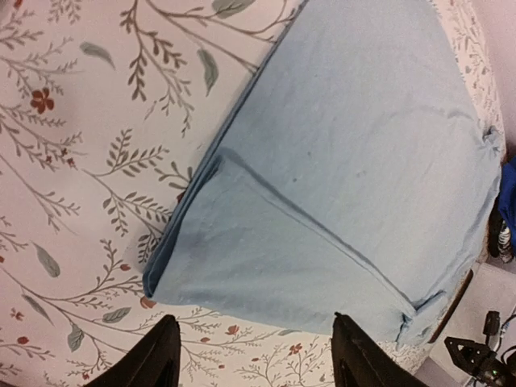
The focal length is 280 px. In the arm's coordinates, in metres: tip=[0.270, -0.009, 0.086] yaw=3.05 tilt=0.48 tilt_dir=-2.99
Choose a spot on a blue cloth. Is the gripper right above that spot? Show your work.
Blue cloth: pixel (341, 193)
Where the gripper would land: (192, 229)
Offset right in the picture ≈ 0.127 m
Offset up in the picture ≈ 0.003 m
Picture right, in the arm's axes = (cos(yaw), sin(yaw)) = (cos(3.05), sin(3.05)) = (-0.996, 0.091)
Picture up, in the arm's axes = (-sin(yaw), cos(yaw)) = (-0.091, -0.996)
Move = offset right * picture right + offset up * picture up = 0.127 * (-0.996, 0.091) + 0.003 * (-0.091, -0.996) = (-0.127, 0.009) m
New position = tip + move = (0.270, -0.009) + (-0.127, 0.009) = (0.143, 0.000) m
Length of the move = sqrt((-0.127)^2 + 0.009^2) = 0.127 m
Lined up (within 0.02 m)? 0.127 >= 0.02, so no
